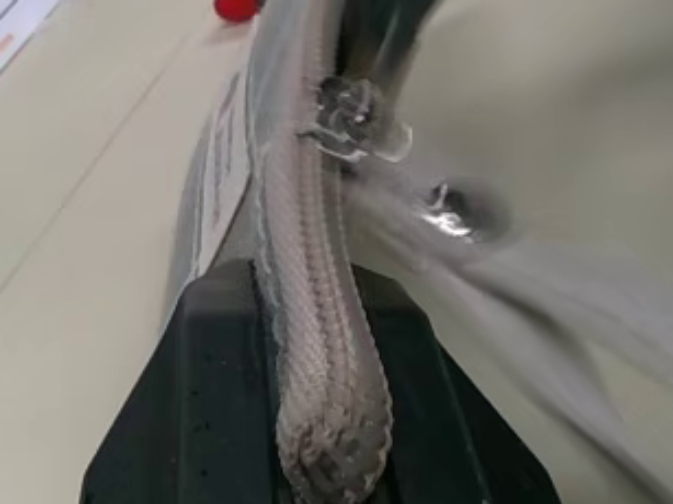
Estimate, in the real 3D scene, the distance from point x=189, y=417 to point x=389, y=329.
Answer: 0.8 inches
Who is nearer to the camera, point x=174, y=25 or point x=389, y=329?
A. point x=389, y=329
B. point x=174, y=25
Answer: A. point x=389, y=329
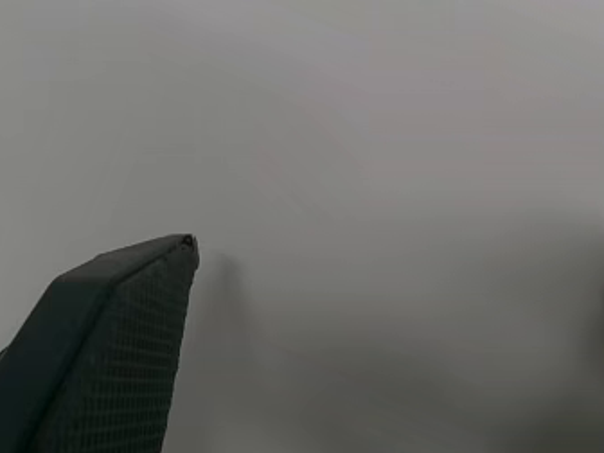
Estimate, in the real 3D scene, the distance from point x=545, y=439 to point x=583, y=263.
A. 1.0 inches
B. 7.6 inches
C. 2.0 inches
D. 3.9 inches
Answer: A. 1.0 inches
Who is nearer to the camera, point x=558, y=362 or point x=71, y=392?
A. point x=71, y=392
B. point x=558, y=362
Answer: A. point x=71, y=392
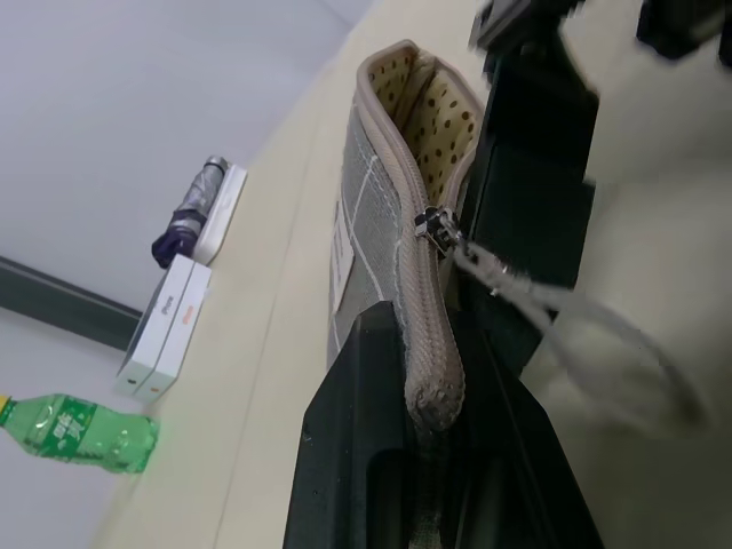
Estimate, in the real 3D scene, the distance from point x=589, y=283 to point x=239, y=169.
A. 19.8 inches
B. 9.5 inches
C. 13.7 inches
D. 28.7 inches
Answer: D. 28.7 inches
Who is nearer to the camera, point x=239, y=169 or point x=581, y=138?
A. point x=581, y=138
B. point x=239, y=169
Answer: A. point x=581, y=138
